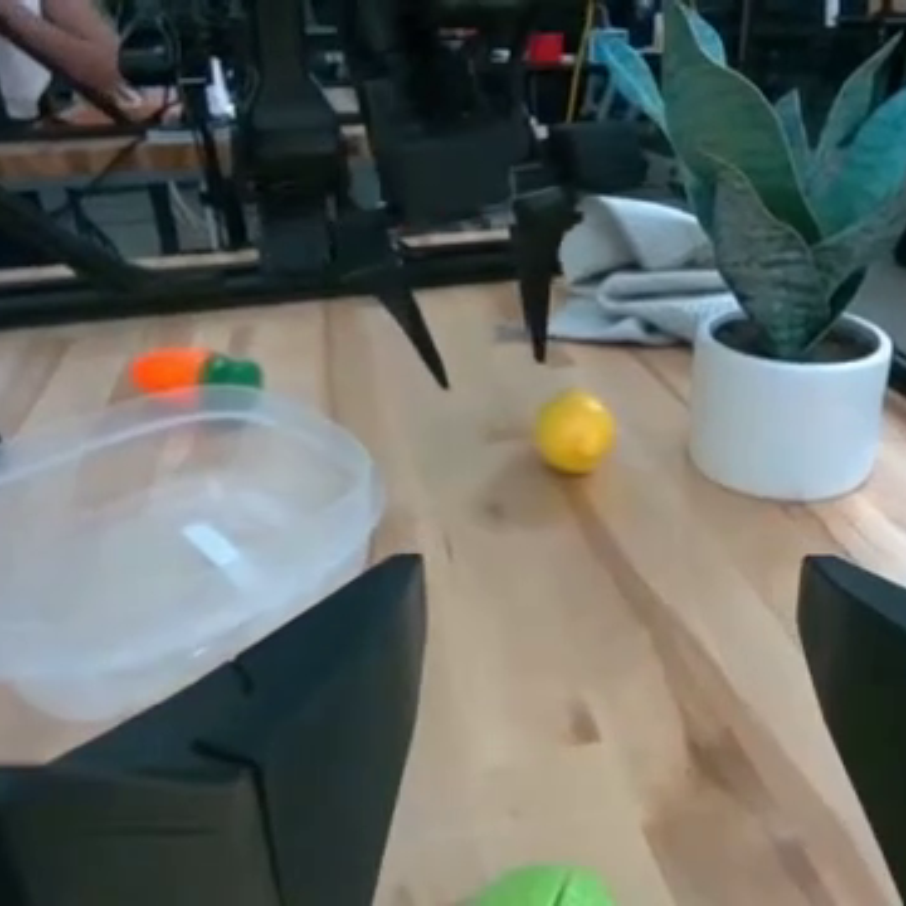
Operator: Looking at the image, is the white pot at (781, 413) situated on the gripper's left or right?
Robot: Pretty sure it's right.
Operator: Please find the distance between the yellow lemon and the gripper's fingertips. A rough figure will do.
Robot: It measures 13 in.
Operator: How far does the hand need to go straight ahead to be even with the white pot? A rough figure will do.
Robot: Close to 11 in.
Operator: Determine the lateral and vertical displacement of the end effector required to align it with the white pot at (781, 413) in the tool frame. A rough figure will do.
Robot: Move 4 in right and 3 in down.
